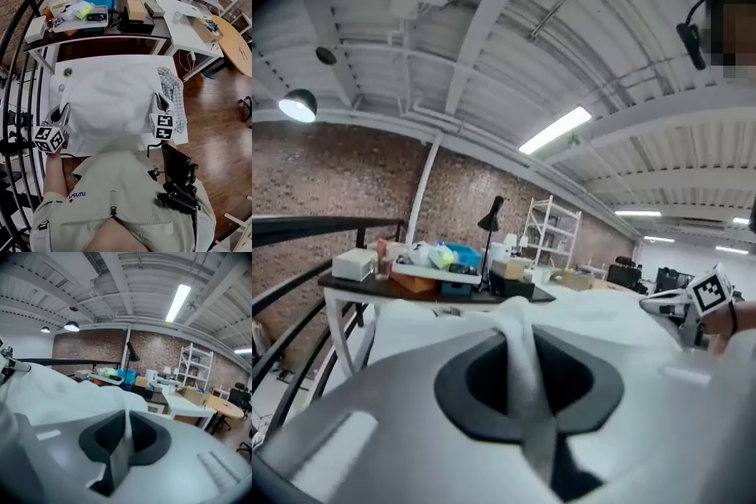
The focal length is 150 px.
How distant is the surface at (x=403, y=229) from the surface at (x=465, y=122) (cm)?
Roughly 197cm
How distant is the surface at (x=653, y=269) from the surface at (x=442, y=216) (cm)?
Roughly 651cm
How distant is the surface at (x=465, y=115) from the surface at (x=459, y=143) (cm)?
Roughly 51cm
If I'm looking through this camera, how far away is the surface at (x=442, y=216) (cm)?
Roughly 264cm
